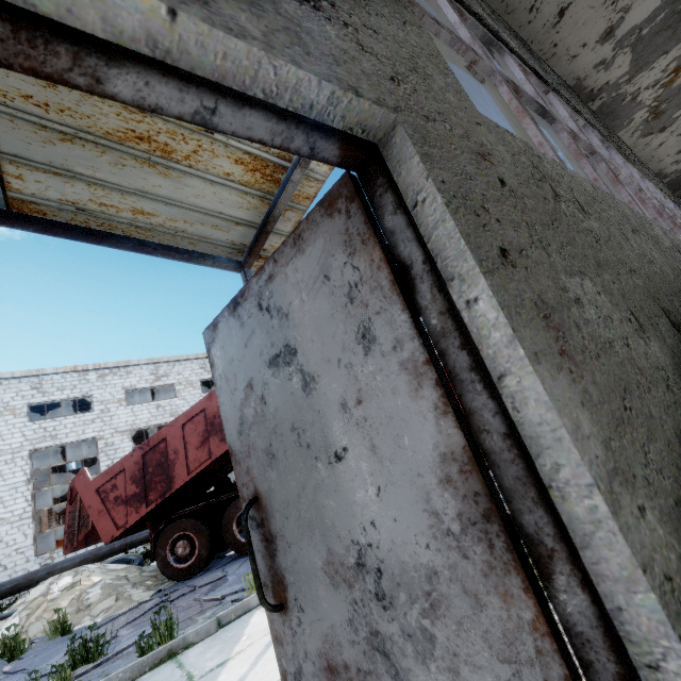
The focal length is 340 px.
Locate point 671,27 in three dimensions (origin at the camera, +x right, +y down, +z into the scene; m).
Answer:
(6.69, -6.32, 6.87)

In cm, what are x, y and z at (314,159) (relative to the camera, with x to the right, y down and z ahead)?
(-8, -56, 104)

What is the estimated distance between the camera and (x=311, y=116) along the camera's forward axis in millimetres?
945

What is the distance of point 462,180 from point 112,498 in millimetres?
10014

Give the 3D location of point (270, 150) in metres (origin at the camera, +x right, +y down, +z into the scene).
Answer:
(-0.38, -1.04, 1.87)

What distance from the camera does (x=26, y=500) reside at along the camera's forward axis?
664 inches

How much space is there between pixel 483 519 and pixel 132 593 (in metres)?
9.86

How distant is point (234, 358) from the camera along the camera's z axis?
1611 millimetres

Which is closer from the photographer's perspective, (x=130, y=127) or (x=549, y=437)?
(x=549, y=437)

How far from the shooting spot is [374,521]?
105 centimetres

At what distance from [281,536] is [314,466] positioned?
384 millimetres

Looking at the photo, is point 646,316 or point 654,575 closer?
point 654,575

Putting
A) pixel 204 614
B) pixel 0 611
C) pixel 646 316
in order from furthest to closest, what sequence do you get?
pixel 0 611 → pixel 204 614 → pixel 646 316

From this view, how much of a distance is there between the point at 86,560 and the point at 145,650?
44.7 ft

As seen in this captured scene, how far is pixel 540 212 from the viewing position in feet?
4.68

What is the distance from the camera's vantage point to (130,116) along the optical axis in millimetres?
1593

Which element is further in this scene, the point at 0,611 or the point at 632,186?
the point at 0,611

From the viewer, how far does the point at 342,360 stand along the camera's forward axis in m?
1.14

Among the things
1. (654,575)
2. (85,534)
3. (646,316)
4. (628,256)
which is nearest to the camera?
(654,575)

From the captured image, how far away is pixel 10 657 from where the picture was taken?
6.20m

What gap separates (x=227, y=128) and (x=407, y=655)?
59.8 inches

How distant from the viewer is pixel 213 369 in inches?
69.1

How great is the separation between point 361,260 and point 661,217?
762 centimetres
